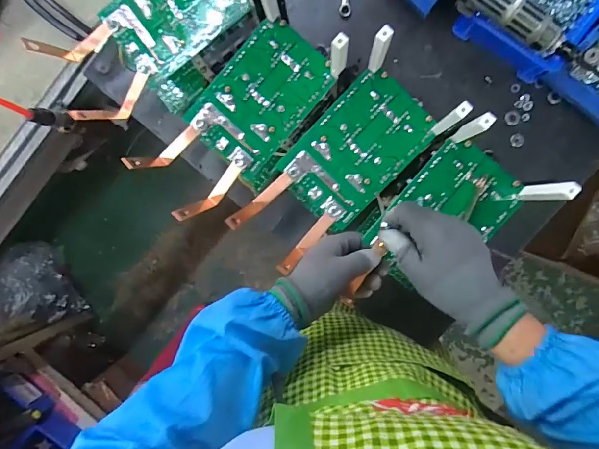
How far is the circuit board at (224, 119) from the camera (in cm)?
44.0
